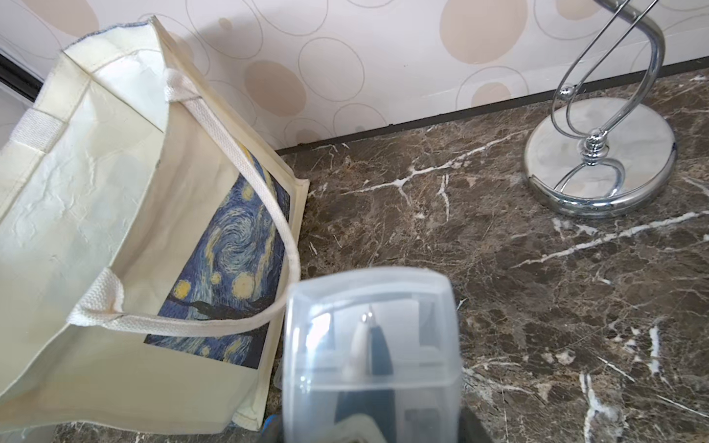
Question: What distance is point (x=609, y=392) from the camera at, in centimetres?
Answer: 27.0 cm.

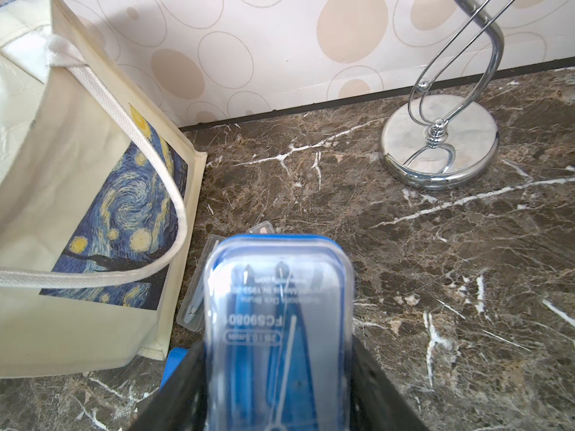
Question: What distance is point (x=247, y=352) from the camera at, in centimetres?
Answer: 7.6 cm.

